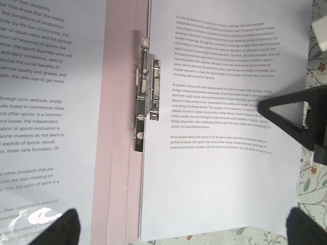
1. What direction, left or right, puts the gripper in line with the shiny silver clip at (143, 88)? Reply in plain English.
Compared with the jaws, the shiny silver clip at (143, 88) is off to the left.
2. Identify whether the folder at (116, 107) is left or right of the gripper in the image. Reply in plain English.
The folder at (116, 107) lies to the gripper's left.
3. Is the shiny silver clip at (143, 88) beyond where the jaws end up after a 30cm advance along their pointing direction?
no
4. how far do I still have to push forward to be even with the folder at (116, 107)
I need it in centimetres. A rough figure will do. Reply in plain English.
The along-axis distance from the fingertips to the folder at (116, 107) works out to 16cm.
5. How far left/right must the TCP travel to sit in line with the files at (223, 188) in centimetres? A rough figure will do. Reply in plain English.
Measured sideways from the fingers, the position of the files at (223, 188) is 6cm to the right.
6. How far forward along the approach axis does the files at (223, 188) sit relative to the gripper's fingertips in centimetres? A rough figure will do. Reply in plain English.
Depth-wise, along the approach, the files at (223, 188) lie in front of the fingers by 15cm.
